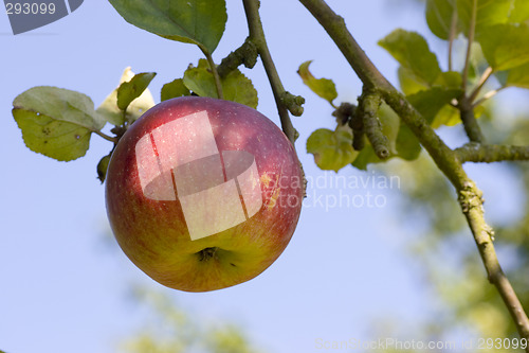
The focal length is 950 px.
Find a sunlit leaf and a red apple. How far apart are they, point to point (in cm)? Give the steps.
Sunlit leaf: at (56, 121), depth: about 39.9 cm
Red apple: at (203, 192), depth: about 34.1 cm
Offset across the image: about 7.2 cm
Depth offset = 39.9 - 34.1 = 5.8 cm
Total distance = sqrt(offset across the image^2 + depth offset^2) = sqrt(7.2^2 + 5.8^2) = 9.2 cm
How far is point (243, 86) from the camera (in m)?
0.390
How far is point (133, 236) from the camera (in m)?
0.350
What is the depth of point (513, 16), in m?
0.515
